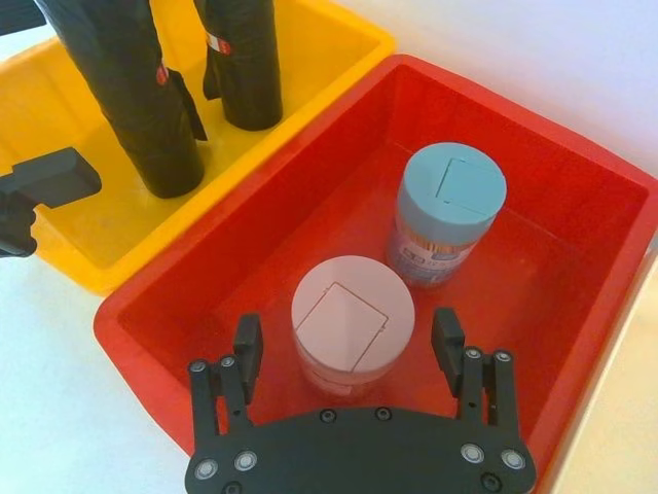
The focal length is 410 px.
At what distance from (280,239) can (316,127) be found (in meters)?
0.074

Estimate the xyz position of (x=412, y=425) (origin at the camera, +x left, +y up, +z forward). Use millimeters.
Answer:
(-22, -48, 108)

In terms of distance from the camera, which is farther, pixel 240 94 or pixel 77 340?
pixel 240 94

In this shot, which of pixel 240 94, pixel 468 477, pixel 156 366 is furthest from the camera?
pixel 240 94

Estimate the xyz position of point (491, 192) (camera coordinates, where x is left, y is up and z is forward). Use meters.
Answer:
(-0.075, 0.025, 0.187)

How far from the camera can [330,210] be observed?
27.7cm

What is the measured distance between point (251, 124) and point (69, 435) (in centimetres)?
22.8

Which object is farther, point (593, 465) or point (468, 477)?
point (593, 465)

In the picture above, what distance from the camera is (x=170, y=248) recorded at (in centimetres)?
18.7

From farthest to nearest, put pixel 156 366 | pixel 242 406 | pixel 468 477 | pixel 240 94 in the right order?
pixel 240 94, pixel 156 366, pixel 242 406, pixel 468 477

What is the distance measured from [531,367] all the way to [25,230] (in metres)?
0.223

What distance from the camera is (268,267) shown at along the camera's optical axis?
0.257 meters

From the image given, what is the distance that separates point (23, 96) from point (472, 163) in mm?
284

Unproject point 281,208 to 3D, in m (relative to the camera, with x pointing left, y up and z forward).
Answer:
(0.029, 0.022, 0.236)

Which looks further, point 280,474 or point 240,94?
point 240,94

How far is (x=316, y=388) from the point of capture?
0.730ft

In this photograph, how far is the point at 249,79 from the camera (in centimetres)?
26.9

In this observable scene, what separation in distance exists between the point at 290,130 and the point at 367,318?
0.392ft

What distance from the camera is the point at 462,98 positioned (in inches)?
9.34

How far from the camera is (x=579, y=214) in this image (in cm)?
24.3

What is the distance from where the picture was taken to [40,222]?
7.64 inches

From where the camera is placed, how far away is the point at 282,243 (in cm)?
26.3

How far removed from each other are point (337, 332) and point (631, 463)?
0.184 metres
